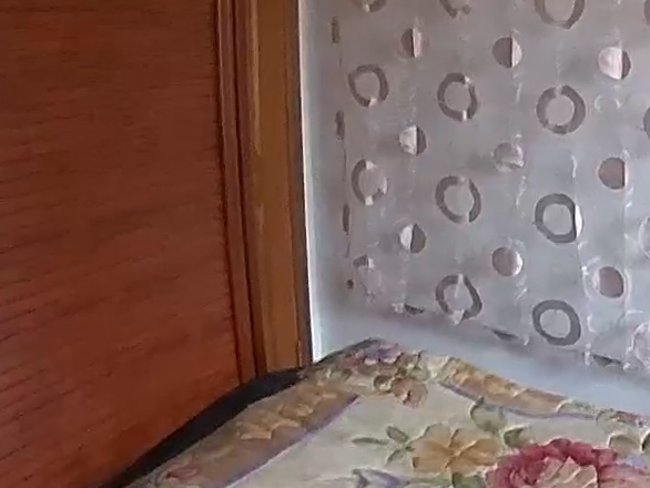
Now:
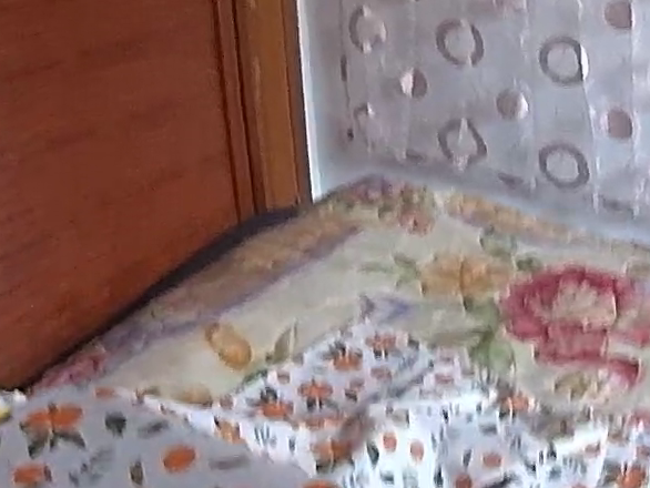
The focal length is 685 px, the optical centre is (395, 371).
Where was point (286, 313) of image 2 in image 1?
[283, 487]
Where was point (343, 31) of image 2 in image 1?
[346, 182]
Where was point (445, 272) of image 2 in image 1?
[436, 446]
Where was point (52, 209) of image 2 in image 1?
[63, 372]
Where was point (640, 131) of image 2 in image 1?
[631, 288]
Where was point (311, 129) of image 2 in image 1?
[312, 277]
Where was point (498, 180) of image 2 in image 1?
[493, 335]
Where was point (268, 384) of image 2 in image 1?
out of view
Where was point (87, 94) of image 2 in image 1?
[98, 262]
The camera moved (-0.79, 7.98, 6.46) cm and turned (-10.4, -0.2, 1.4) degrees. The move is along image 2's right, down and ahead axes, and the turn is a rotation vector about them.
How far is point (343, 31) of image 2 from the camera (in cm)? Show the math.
Same point in image 1: (346, 182)
Lens distortion: too large to triangulate
Estimated depth ≈ 204.8 cm
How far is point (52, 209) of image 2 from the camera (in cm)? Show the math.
Same point in image 1: (63, 372)
Lens distortion: too large to triangulate
Estimated depth ≈ 93.4 cm
